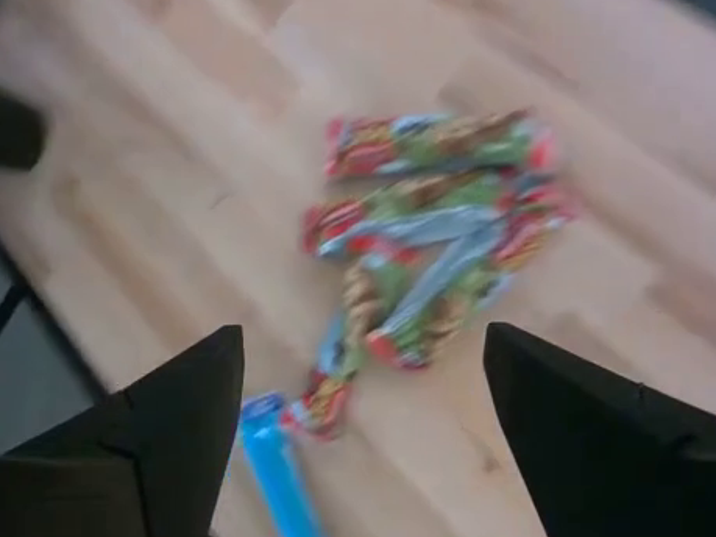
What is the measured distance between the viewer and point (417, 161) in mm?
290

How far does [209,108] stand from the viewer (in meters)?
0.362

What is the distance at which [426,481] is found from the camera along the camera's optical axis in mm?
300

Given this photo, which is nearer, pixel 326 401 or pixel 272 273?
pixel 326 401

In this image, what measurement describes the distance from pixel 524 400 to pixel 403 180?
0.725 feet

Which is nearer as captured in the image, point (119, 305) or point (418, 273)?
point (418, 273)

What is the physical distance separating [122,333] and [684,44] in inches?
15.87

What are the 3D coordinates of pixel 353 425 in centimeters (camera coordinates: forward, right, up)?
(31.7, -0.4, -9.7)

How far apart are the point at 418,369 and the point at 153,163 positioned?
0.250 meters

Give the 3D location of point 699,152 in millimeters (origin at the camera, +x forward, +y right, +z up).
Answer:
(259, 168, 57)

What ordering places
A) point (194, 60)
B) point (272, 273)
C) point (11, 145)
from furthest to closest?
1. point (11, 145)
2. point (194, 60)
3. point (272, 273)

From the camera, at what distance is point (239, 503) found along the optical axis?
0.343 meters

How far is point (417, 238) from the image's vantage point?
11.73 inches

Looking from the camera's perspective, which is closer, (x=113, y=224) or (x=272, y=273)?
(x=272, y=273)

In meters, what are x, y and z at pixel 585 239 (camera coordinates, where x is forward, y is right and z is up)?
(0.275, 0.120, 0.015)

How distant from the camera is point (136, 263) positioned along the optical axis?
0.382 metres

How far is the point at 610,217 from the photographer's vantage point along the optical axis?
0.271 m

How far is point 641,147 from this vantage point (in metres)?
0.267

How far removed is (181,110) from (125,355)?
0.192 m

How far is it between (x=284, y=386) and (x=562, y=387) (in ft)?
0.891

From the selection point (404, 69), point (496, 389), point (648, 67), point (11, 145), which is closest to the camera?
point (496, 389)

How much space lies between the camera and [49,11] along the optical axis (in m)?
0.427

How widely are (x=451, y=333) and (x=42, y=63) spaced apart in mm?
420
